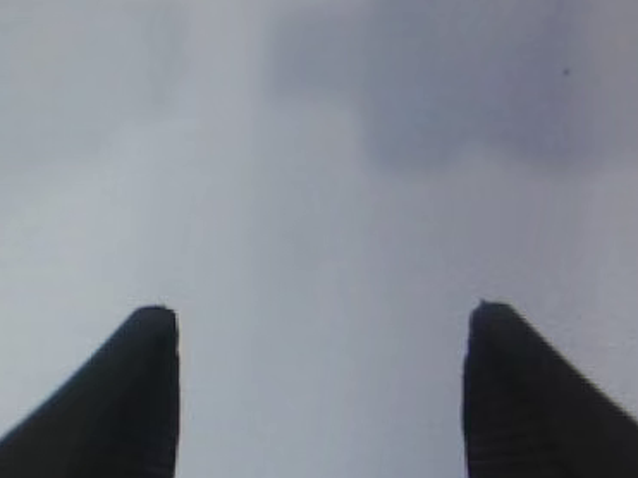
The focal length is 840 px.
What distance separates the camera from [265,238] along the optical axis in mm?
237

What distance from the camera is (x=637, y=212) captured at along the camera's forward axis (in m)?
0.24

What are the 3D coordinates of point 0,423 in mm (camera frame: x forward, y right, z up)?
(239, -87, -50)

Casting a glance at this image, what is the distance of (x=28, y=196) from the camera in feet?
0.75

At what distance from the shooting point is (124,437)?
92 mm

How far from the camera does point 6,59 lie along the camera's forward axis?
223 millimetres

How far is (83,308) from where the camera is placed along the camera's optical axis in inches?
9.28

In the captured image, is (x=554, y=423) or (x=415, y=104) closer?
(x=554, y=423)

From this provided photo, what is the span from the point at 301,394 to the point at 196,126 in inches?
3.18

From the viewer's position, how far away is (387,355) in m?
0.24

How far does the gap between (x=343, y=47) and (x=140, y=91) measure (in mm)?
57

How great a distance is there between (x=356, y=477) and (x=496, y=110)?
4.36 inches

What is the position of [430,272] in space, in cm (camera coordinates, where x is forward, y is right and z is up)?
(24.2, 3.2, -0.9)

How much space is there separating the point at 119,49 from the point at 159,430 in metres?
0.14

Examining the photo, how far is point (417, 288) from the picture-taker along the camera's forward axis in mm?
242

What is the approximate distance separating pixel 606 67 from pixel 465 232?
0.06m

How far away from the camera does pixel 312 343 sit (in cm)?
24.2

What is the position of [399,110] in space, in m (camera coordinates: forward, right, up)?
(0.234, 0.023, 0.036)

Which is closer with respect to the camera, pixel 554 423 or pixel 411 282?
pixel 554 423

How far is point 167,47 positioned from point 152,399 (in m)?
0.14
